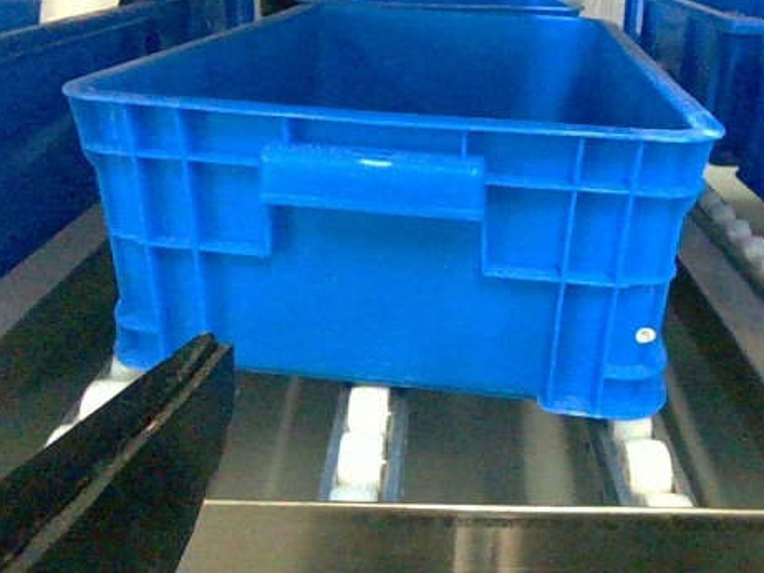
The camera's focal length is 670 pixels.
Operator: How far off are the gripper fingertips from the blue bin? Roughly is fine. Don't use digits.
Robot: Twenty-two centimetres.
Operator: How much reach is still needed along the approach axis to get level with the white roller tracks? Roughly is fine. Don't use digits.
Robot: Fourteen centimetres.
Operator: Where is the white roller tracks left-right relative to the gripper fingers, and how far? Roughly is fine. Don't use digits.
Robot: Five centimetres to the left.
